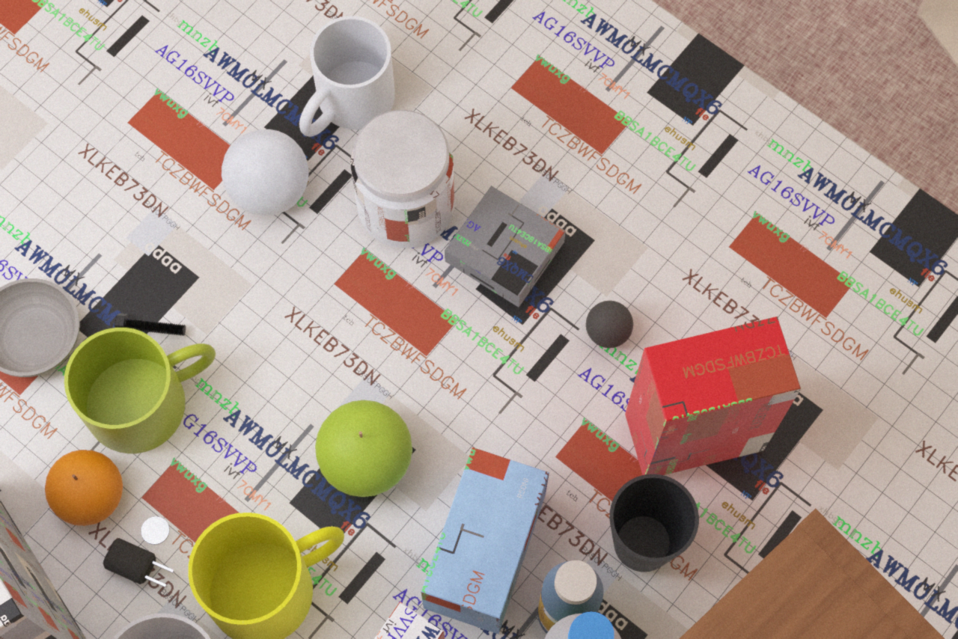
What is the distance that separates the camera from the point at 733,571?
55.00 inches

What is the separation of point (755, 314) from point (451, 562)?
1.149 ft

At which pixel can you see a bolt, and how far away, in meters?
(149, 325), 1.452 meters

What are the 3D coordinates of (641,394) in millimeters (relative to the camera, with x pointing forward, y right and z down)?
(1335, 125, 58)

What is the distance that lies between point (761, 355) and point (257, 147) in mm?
458

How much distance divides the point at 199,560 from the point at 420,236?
1.097 ft

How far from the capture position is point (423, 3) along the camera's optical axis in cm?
156.9

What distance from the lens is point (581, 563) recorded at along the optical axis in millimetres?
1260

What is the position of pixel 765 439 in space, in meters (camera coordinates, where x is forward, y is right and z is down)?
(1.393, 0.230, 0.097)

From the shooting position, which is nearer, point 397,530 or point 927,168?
point 397,530

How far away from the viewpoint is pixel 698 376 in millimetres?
1268

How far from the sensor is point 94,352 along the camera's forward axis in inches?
55.27

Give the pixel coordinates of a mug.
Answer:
(130,387)

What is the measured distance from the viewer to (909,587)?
1.393 meters

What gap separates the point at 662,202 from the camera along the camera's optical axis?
4.936 feet

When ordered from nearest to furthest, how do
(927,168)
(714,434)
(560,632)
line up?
(560,632)
(714,434)
(927,168)

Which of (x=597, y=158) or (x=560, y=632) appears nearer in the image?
(x=560, y=632)

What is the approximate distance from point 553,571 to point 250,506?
0.273m

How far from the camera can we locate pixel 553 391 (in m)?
1.447
